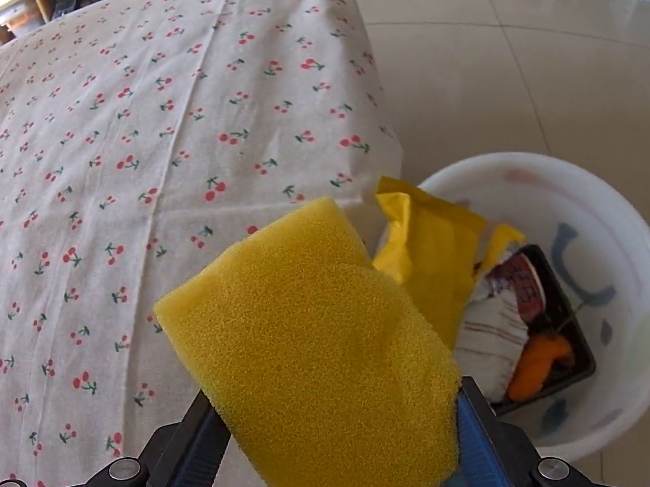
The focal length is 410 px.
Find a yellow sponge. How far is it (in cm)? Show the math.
Pixel: (332, 381)
Endpoints: (236, 440), (416, 307)
Apparent span = √((416 - 236)² + (440 - 307)²) = 224 px
Real span ≈ 5.8 cm
Depth = focal length · real span / apparent span = 410 · 5.8 / 224 = 10.6 cm
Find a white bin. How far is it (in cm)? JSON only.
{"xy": [605, 258], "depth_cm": 25.1}
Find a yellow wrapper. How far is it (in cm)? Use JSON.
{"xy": [433, 237], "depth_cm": 20.4}
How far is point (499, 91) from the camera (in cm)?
65.1
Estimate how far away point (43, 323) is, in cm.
21.1
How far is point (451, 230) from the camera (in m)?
0.21
